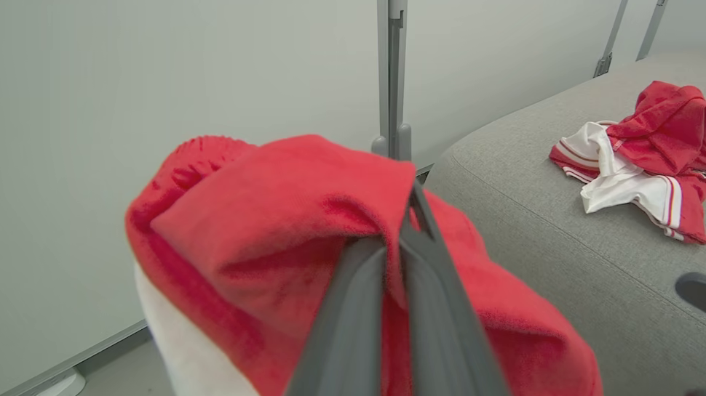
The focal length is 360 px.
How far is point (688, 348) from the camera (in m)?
0.333
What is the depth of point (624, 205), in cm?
42.8
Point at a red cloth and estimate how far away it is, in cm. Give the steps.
Position in the image: (669, 139)
Endpoints: (653, 82), (676, 175)
Size in the image = √((676 − 653)² + (175 − 82)²) = 96 px
Physical size ≈ 12.3 cm
Distance from the camera = focal length × physical size ÷ size in the image = 360 × 12.3 ÷ 96 = 46.1 cm
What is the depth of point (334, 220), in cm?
8.1
